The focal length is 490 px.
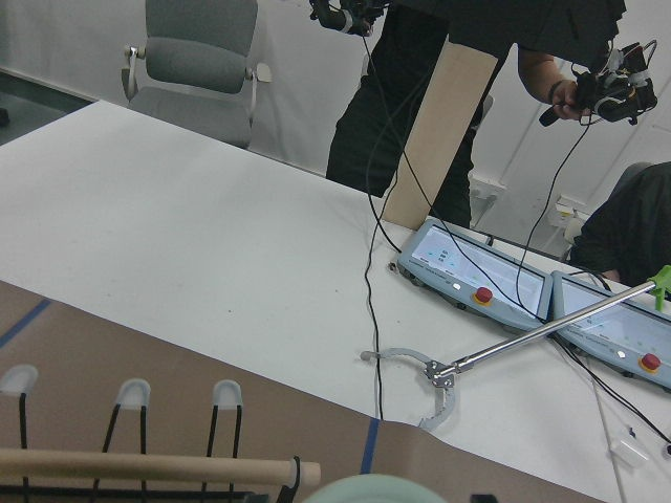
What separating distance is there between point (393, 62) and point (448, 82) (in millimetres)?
356

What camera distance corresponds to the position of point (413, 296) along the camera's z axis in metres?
0.92

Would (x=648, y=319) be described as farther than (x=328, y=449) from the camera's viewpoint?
Yes

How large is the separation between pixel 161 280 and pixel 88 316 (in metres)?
0.22

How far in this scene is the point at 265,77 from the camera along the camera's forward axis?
2113 millimetres

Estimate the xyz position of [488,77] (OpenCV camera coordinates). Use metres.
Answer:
(0.275, -0.321, 0.881)

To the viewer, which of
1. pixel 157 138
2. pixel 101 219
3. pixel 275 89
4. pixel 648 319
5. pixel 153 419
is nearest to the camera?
pixel 153 419

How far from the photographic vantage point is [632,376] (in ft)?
2.96

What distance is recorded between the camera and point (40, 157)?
37.30 inches

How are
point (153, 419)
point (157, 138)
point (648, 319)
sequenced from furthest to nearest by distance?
point (157, 138) → point (648, 319) → point (153, 419)

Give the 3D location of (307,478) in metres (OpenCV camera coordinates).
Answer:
(-0.017, 0.136, 0.296)

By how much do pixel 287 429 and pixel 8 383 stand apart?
0.28m

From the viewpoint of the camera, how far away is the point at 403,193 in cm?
106.0

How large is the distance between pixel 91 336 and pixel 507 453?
576 millimetres

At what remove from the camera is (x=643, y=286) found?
1.03m

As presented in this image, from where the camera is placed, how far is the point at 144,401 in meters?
0.33

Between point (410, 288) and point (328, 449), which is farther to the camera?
point (410, 288)

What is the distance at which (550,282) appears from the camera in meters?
1.03

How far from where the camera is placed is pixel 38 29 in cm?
236.9

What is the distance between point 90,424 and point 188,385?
0.327 ft

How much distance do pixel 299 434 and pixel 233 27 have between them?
6.258 feet

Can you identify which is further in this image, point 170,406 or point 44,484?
point 170,406

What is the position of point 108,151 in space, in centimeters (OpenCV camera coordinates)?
(-48.1, -21.8, 103.0)
